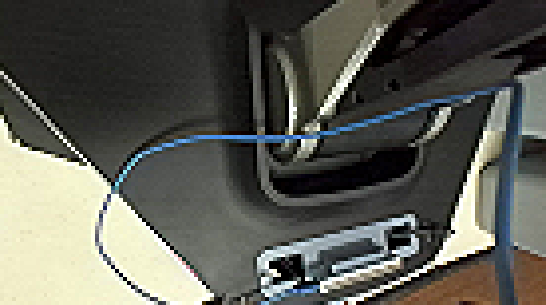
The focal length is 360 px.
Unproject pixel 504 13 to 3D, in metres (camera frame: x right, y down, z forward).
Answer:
(0.096, -0.058, 0.149)

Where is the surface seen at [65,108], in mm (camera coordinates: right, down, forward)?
(-184, -39, 322)

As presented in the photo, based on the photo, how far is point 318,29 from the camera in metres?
0.291

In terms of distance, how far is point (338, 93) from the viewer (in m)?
0.296

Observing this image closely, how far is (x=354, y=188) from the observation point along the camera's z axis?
0.401 meters

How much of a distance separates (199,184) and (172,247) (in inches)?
2.69

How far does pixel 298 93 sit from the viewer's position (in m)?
0.315

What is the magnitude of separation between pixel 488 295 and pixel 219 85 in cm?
110.6

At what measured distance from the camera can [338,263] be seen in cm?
39.1

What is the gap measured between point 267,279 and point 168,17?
0.284 m

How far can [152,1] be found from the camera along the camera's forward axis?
341mm

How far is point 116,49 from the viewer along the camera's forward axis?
0.332 meters

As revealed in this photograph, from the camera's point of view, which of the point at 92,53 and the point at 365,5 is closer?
the point at 365,5

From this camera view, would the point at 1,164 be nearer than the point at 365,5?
No

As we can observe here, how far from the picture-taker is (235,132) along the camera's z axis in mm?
364

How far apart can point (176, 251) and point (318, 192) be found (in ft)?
0.519

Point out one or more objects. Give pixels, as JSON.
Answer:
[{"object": "thin blue cable", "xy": [128, 172]}]
